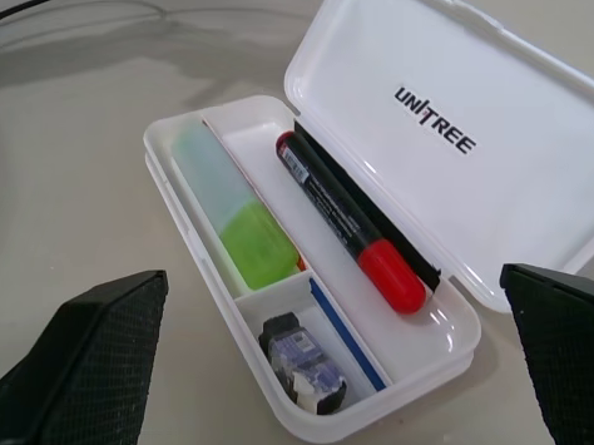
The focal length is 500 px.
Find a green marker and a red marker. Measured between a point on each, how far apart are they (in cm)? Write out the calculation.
Green marker: at (262, 253), depth ≈ 23.9 cm
Red marker: at (380, 260), depth ≈ 22.8 cm
Offset across the image ≈ 5.5 cm
Depth offset = 23.9 - 22.8 = 1.1 cm
Straight-line distance = √(offset across the image² + depth offset²) = √(5.5² + 1.1²) = 5.6 cm
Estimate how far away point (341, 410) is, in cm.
19.2
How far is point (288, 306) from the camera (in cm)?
22.4
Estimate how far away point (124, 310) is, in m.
0.08
